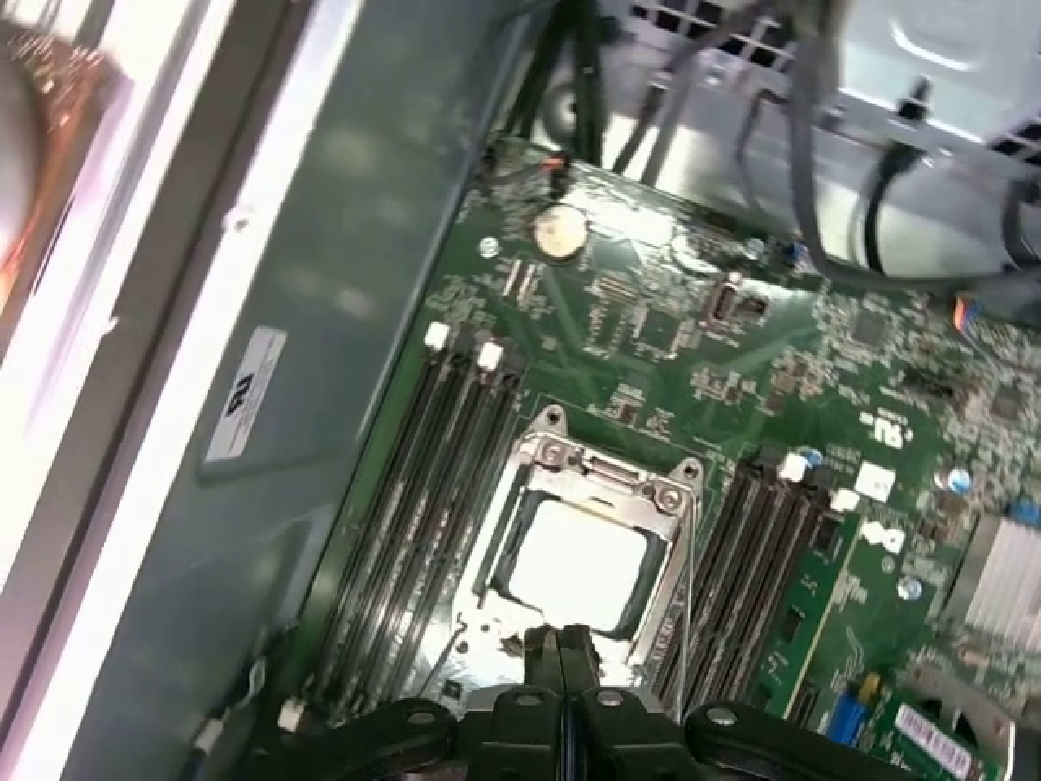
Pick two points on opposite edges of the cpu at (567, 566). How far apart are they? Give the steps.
Physical size ≈ 4.4 cm
Edges: (519, 548), (631, 591)
Size in the image = sqrt((631 - 519)^2 + (591 - 548)^2) = 120 px
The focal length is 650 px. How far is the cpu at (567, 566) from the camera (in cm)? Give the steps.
Distance from the camera = focal length * physical size / size in the image = 650 * 4.4 / 120 = 23.8 cm
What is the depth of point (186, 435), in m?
0.10
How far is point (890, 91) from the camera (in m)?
0.16
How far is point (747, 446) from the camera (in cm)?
24.4
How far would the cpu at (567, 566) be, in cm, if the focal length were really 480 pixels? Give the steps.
Distance from the camera = focal length * physical size / size in the image = 480 * 4.4 / 120 = 17.6 cm
